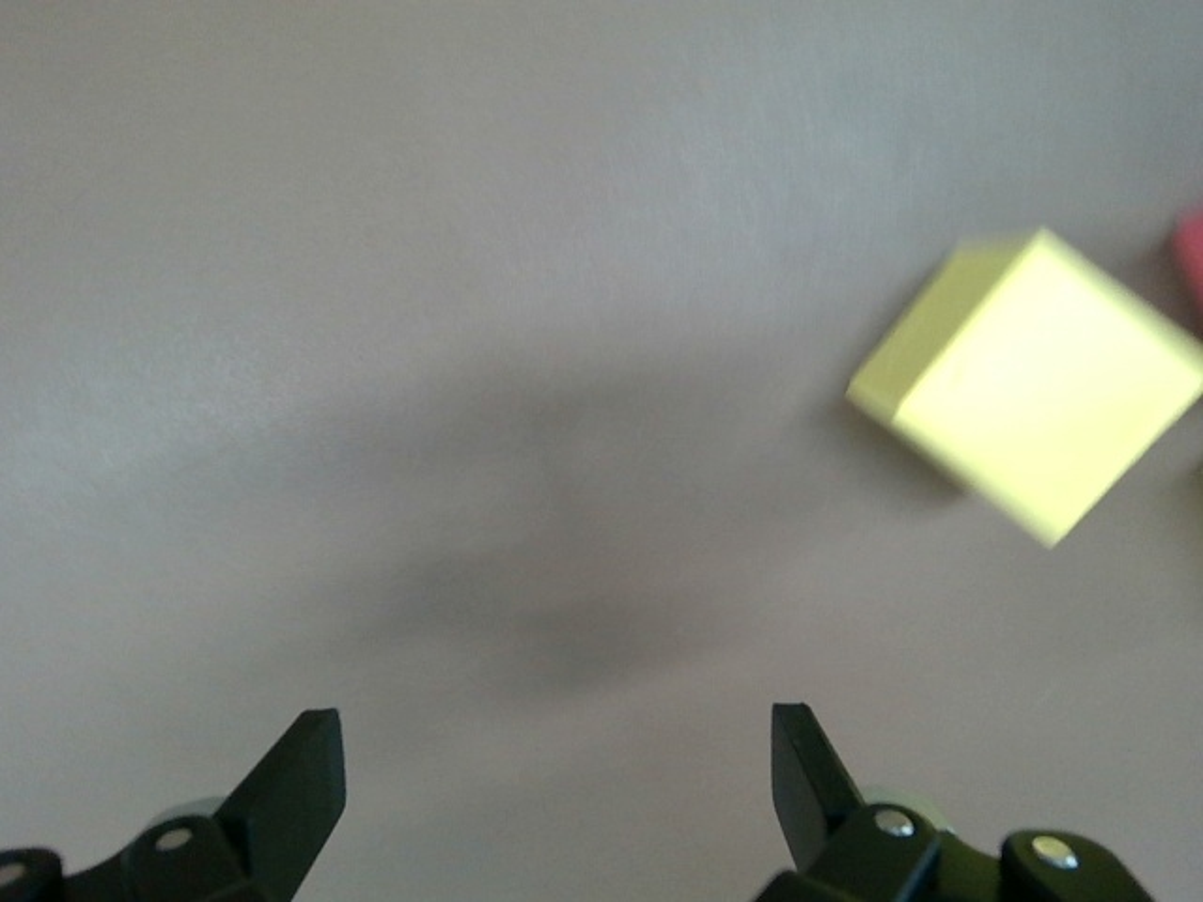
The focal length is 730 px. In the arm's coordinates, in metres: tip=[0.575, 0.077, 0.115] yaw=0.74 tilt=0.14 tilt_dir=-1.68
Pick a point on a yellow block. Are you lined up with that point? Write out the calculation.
Yellow block: at (1032, 382)
Going straight down, the gripper lands at: (606, 546)
Error right in the picture ≈ 0.123 m
Error up in the picture ≈ 0.069 m
Picture right, in the arm's axes = (cos(yaw), sin(yaw)) = (cos(0.74), sin(0.74)) = (0.738, 0.674)
Picture up, in the arm's axes = (-sin(yaw), cos(yaw)) = (-0.674, 0.738)
Move = error right · picture right + error up · picture up = 0.123 · (0.738, 0.674) + 0.069 · (-0.674, 0.738) = (0.044, 0.134) m
New position = tip + move = (0.575, 0.077) + (0.044, 0.134) = (0.619, 0.211) m
Length of the move = √(0.044² + 0.134²) = 0.141 m
Lined up (within 0.02 m)? 0.141 ≥ 0.02, so no
